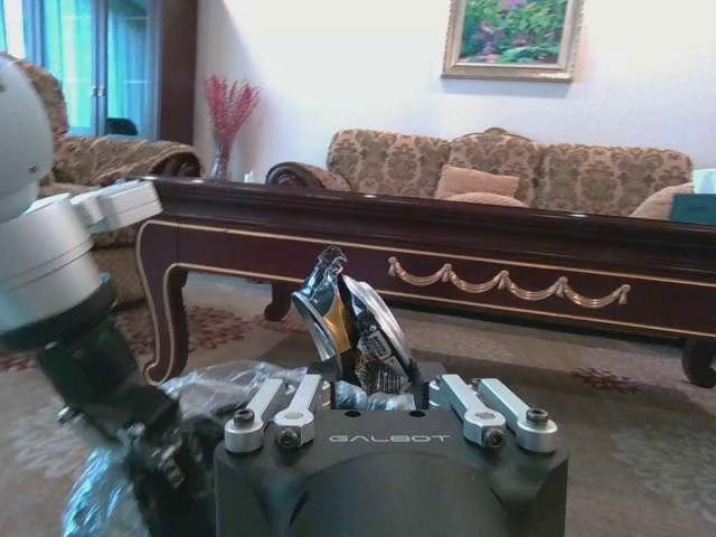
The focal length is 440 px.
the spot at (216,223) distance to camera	1.0 metres.
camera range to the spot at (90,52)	3.0 metres.
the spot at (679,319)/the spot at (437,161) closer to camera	The spot at (679,319).
